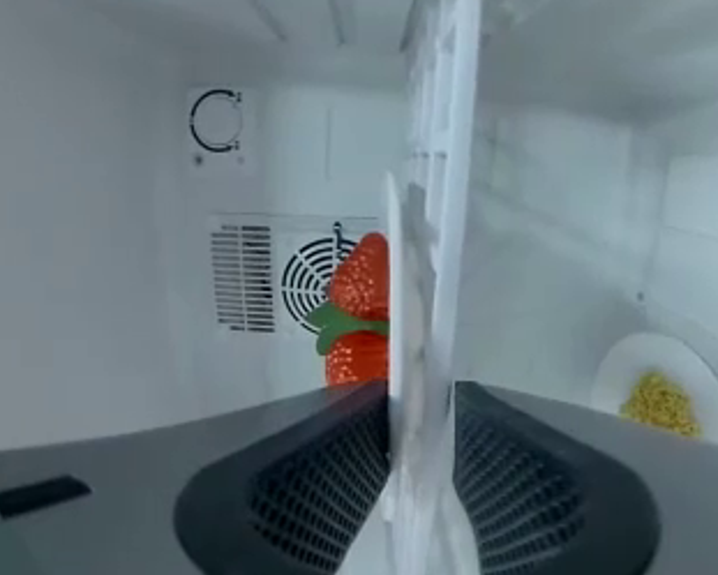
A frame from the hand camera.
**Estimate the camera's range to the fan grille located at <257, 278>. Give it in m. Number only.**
0.266

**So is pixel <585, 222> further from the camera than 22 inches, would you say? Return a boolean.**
False

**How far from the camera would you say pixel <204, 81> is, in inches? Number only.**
8.4

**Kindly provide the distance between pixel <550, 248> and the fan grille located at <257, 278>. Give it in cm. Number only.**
23.3

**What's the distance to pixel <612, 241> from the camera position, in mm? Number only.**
251

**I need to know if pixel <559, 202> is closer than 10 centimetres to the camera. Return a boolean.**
False

